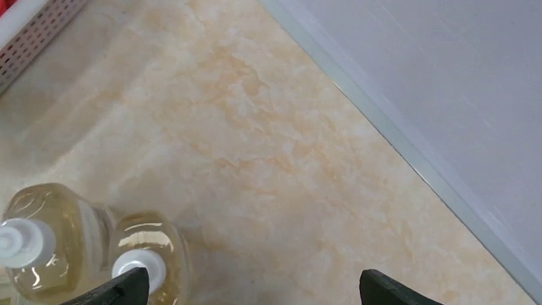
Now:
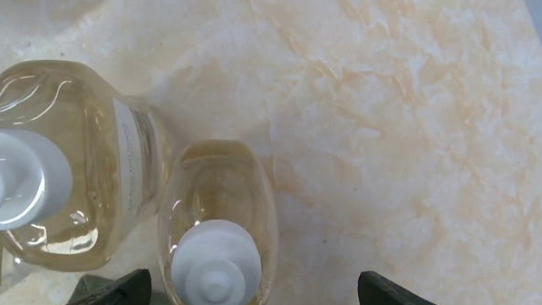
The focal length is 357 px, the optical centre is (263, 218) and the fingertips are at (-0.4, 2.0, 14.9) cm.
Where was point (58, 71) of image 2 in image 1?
[45, 188]
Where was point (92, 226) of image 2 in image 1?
[68, 268]
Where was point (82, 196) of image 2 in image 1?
[62, 251]
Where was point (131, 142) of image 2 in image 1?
[91, 223]
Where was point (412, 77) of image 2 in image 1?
[288, 156]
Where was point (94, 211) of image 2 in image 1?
[69, 258]
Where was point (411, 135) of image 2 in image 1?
[297, 193]
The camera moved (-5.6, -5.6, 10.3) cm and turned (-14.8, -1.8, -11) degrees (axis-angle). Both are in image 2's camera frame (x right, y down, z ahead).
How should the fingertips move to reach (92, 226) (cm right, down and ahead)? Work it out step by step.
Match in image 1: (68, 268)
Lens distortion: small
Corrected for the turn = (68, 268) rotated by (14.8, 1.8, 11) degrees = (83, 139)
Parallax in y = 139 − 226 = -87 px
Pixels from centre = 139 − 218 = -79 px
Depth = (focal length × move down − pixels from centre × move ahead) / parallax = (357 × (-5.6) − (-79) × 10.3) / (-87) = (-1999.2 − (-813.7)) / (-87) = -1185.5 / (-87) = 13.6 cm
Right of the camera = (x − centre x) × depth / focal length = (92 − 263) × 13.6 / 357 = -6.5 cm
Down from the camera = (y − centre y) × depth / focal length = (226 − 218) × 13.6 / 357 = 0.3 cm
From the fingertips = (right, down, depth) − fingertips = (-6.5, 0.3, 13.6) − (-0.4, 2.0, 14.9) = (-6.1, -1.7, -1.3) cm
Between the fingers? no
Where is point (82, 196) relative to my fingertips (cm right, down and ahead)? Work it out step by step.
Match in image 1: (62, 251)
Lens distortion: small
Corrected for the turn = (62, 251) rotated by (14.8, 1.8, 11) degrees = (78, 120)
Parallax in y = 120 − 196 = -76 px
Pixels from centre = 120 − 218 = -98 px
Depth = (focal length × move down − pixels from centre × move ahead) / parallax = (357 × (-5.6) − (-98) × 10.3) / (-76) = (-1999.2 − (-1009.4)) / (-76) = -989.8 / (-76) = 13.0 cm
Right of the camera = (x − centre x) × depth / focal length = (82 − 263) × 13.0 / 357 = -6.6 cm
Down from the camera = (y − centre y) × depth / focal length = (196 − 218) × 13.0 / 357 = -0.8 cm
From the fingertips = (right, down, depth) − fingertips = (-6.6, -0.8, 13.0) − (-0.4, 2.0, 14.9) = (-6.2, -2.8, -1.9) cm
Between the fingers? no
